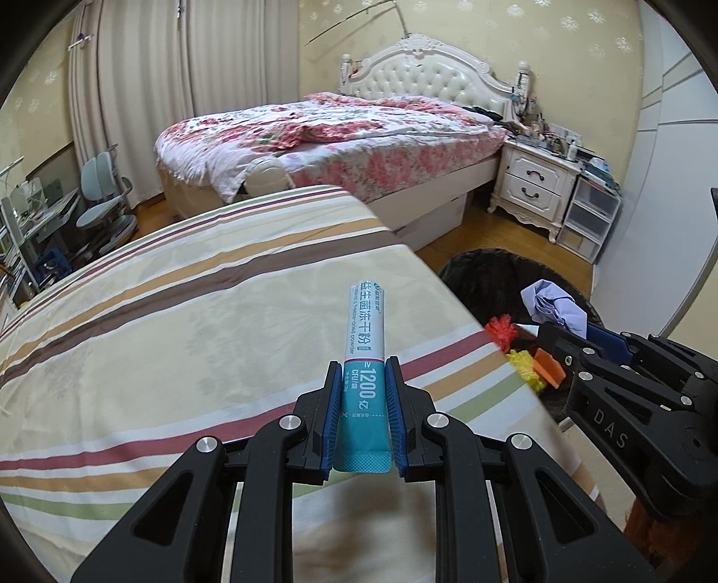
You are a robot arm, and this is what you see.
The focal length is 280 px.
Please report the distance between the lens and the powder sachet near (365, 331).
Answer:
12.7 centimeters
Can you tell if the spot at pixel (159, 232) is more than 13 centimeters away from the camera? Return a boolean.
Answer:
true
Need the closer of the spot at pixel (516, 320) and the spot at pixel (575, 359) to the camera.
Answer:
the spot at pixel (575, 359)
